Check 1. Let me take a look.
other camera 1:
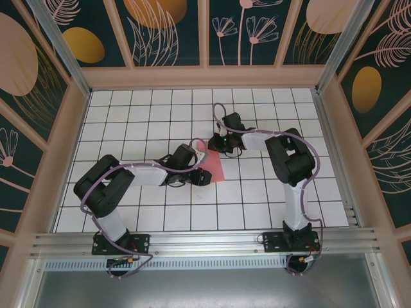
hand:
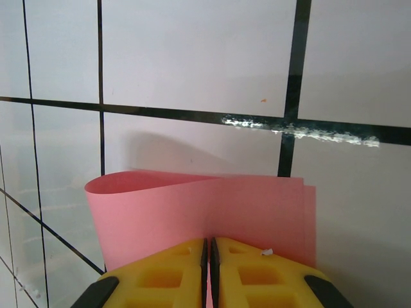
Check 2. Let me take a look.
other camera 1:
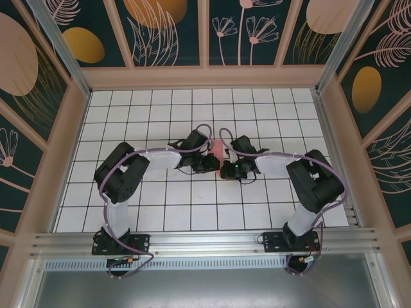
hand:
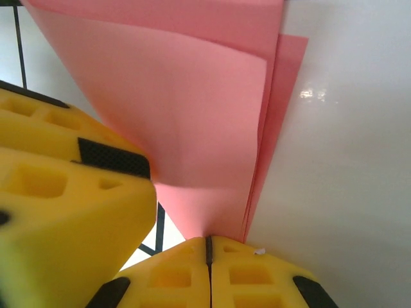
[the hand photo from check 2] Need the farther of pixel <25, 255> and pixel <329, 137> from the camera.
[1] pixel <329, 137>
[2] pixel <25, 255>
[1] pixel <329, 137>
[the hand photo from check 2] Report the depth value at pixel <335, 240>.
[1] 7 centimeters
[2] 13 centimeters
[1] 7 centimeters
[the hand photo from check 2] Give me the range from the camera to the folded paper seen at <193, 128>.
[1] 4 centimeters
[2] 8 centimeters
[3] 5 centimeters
[2] 8 centimeters
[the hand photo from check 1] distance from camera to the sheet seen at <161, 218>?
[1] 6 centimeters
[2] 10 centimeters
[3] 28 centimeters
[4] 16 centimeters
[2] 10 centimeters
